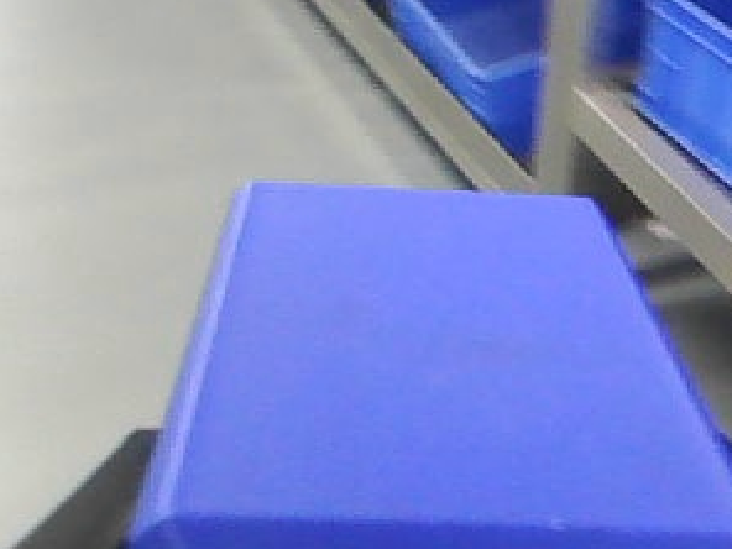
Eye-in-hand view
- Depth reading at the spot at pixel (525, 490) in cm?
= 9
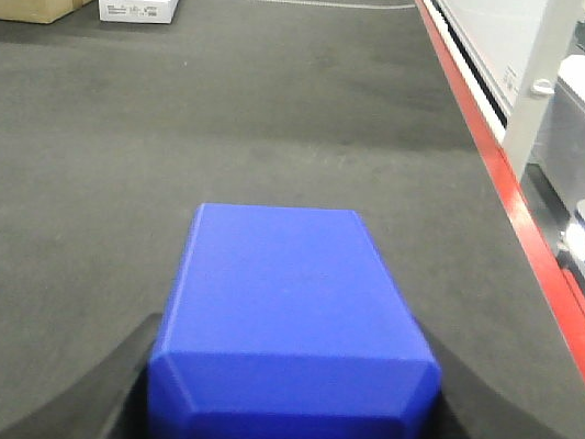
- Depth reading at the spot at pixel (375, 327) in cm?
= 10
